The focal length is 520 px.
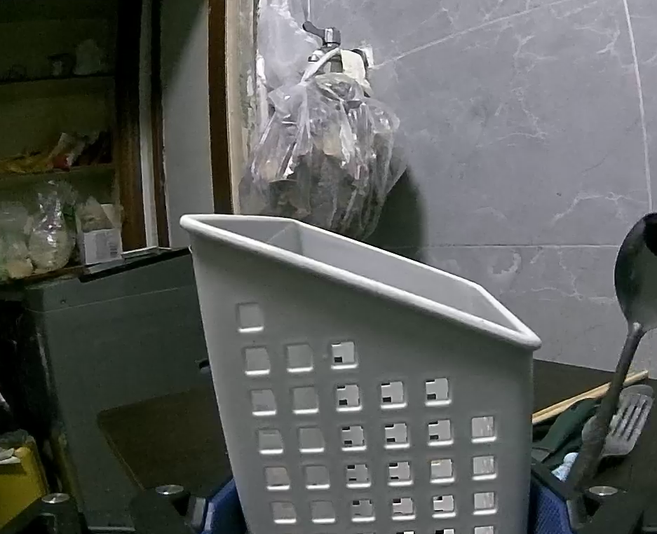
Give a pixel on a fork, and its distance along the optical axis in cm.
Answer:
(627, 423), 34.9 cm

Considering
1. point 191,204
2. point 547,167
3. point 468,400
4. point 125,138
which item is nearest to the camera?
point 468,400

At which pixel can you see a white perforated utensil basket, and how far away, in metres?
(382, 420), 0.102 metres

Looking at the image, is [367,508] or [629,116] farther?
[629,116]

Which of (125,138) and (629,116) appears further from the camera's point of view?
(125,138)

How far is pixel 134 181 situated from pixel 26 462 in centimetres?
108.9

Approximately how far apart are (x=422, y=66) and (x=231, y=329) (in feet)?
2.355

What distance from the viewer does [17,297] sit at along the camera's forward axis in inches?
64.15

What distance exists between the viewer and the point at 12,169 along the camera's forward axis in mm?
1701

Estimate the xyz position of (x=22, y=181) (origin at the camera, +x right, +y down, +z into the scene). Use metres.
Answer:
(-1.168, -0.362, 1.744)

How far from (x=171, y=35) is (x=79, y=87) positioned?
0.450 meters

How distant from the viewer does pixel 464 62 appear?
0.669 metres

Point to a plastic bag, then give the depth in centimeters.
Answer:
[326, 167], 65.1 centimeters

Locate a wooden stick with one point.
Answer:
(585, 395)

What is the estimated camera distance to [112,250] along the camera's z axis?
1.872 metres

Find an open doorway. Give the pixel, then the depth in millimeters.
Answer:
[31, 174], 1740 millimeters

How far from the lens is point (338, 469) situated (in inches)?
4.14

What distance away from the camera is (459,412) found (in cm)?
9.9

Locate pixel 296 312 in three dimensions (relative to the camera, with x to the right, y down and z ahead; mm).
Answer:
(-6, 9, 103)

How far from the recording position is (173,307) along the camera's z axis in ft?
3.976

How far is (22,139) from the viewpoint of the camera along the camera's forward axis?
1737 mm

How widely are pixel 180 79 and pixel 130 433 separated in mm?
1460

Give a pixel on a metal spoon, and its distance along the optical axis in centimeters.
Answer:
(652, 293), 20.7 centimeters
